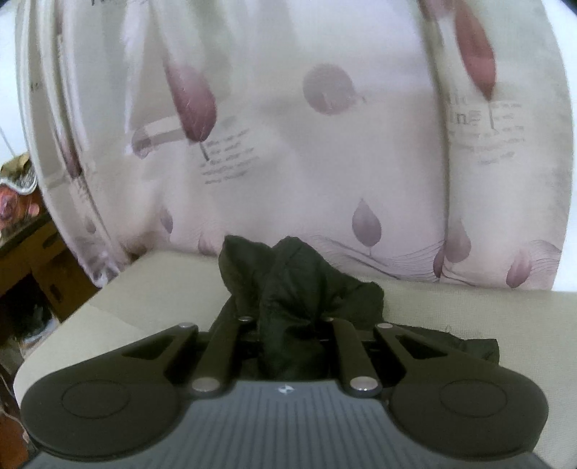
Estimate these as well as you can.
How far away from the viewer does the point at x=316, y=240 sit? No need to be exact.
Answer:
20 inches
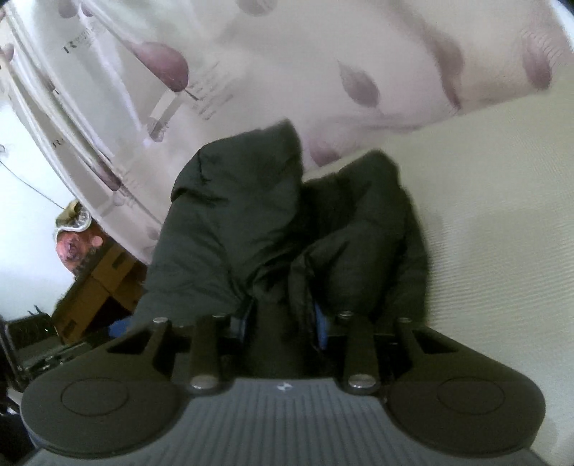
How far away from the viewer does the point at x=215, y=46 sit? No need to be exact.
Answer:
15 inches
